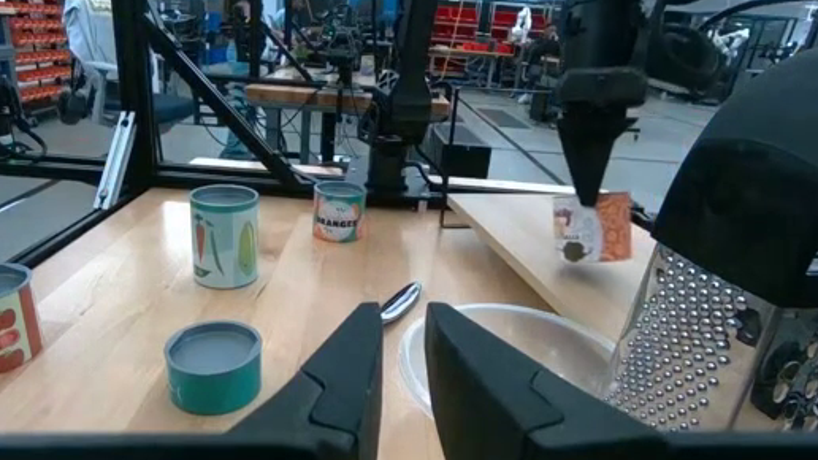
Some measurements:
To bring the vegetable-label can near x=224, y=233 and the gripper together by moving only the gripper, which way should it go in the camera view: right or left?
=> Left.
If a scanner bar swept this photo starting at its right side, which would it pass over later, the grater near x=742, y=278 or the vegetable-label can near x=224, y=233?
=> The vegetable-label can.
Towing the grater near x=742, y=278 and the vegetable-label can near x=224, y=233 away from the lens together, is the vegetable-label can near x=224, y=233 the trailing one?
=> No.
If the grater near x=742, y=278 and the vegetable-label can near x=224, y=233 were slid sideways until both sat on one line of sight from the camera, which would be hidden behind the other, the vegetable-label can near x=224, y=233 or the grater near x=742, y=278?
=> The vegetable-label can.
If I draw an arrow from the gripper to the teal can near x=214, y=367, does it point left or right?
=> Left.
If the hand sits mid-frame, which side of it, right or left, has more room to spare because of the grater near x=742, y=278?
=> Left.
